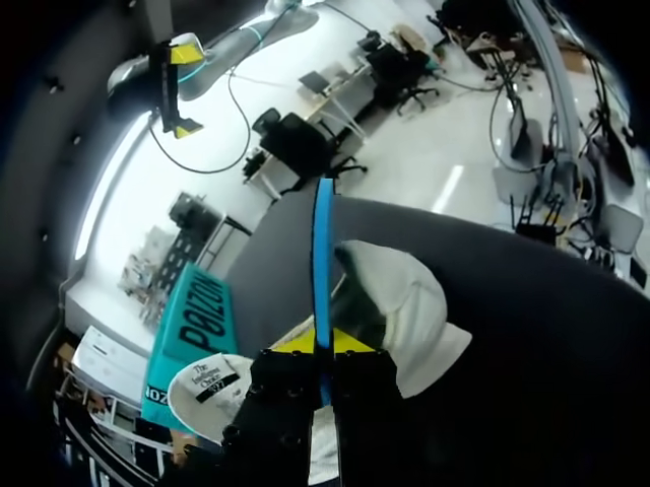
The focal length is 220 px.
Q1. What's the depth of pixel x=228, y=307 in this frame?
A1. 52 cm.

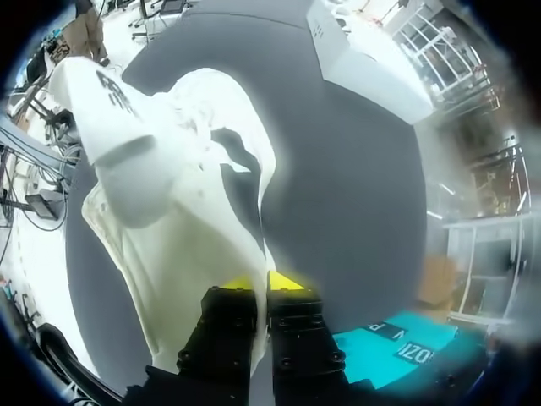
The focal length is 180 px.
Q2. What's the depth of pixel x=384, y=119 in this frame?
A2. 29 cm.

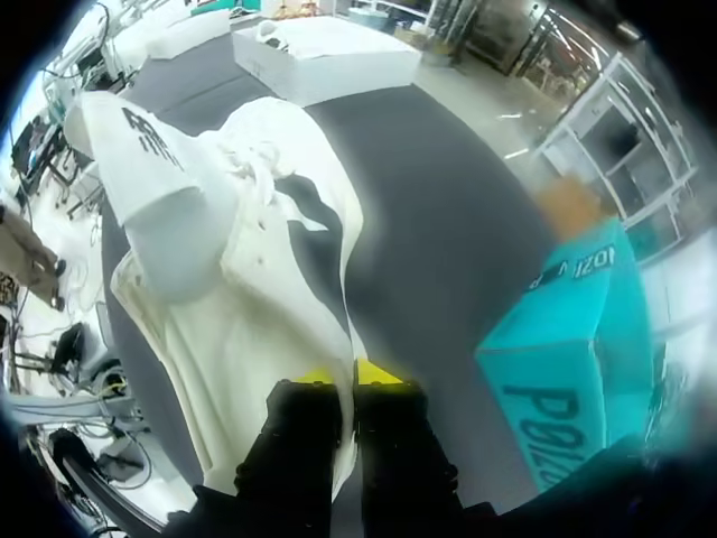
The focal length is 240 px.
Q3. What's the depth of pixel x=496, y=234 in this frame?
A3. 30 cm.

